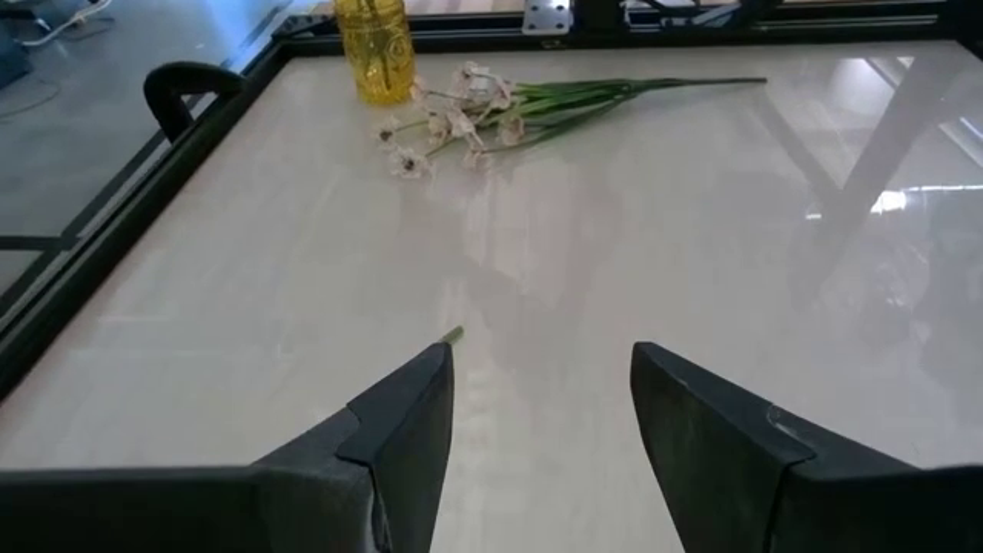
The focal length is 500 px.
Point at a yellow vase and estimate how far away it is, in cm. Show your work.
Location: (374, 25)
Endpoints: (346, 55), (411, 43)
Size in pixels = √((411 - 346)² + (55 - 43)²) = 66 px
Actual size ≈ 6.2 cm
Depth = focal length · actual size / size in pixels = 500 · 6.2 / 66 = 47.0 cm
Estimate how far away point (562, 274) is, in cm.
32.6
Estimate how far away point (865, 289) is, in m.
0.30
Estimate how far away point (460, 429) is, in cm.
25.7
